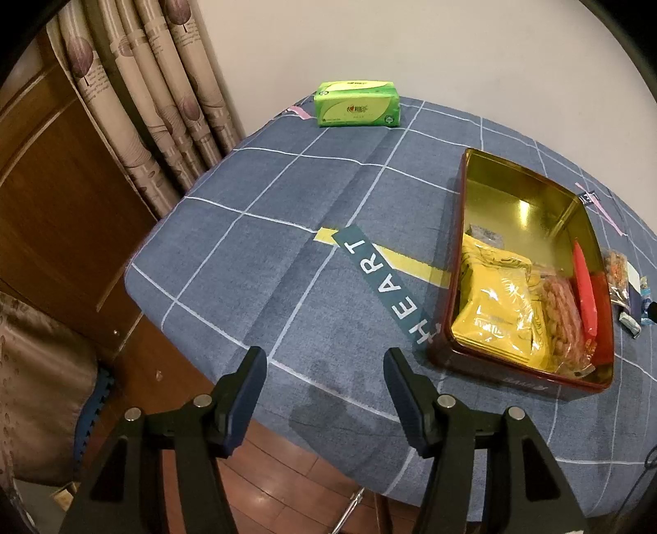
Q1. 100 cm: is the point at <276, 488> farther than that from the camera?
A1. No

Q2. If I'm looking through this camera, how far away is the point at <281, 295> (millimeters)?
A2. 213 mm

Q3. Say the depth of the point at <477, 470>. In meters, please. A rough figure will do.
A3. 0.12 m

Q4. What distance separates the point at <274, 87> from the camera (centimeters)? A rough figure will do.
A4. 54 cm

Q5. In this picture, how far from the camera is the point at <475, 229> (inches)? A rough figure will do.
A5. 8 in

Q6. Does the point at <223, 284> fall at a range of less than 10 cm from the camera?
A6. No

